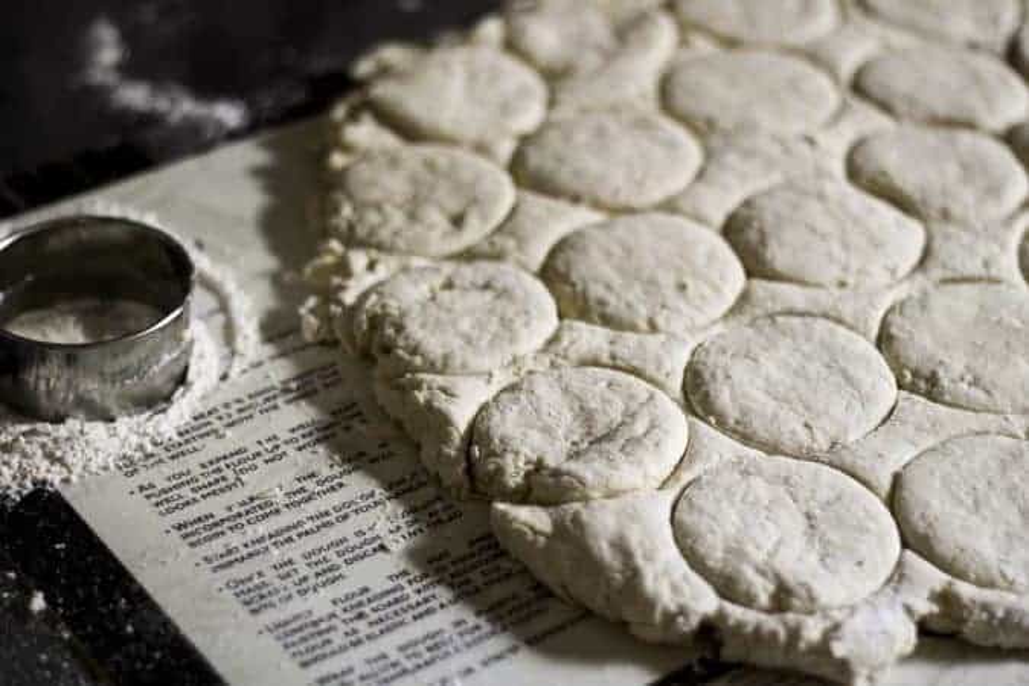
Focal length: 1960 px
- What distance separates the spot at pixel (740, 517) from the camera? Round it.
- 21 in
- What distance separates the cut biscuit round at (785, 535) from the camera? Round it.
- 21 in
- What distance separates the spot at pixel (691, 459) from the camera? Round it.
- 22 in
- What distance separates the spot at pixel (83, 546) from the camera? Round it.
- 22 in
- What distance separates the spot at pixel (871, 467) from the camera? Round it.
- 22 in
